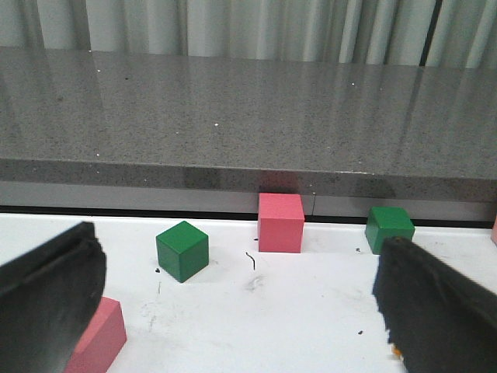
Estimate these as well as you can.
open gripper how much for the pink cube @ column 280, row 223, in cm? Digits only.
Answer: 6.0
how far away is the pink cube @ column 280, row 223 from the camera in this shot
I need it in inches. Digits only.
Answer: 20.0
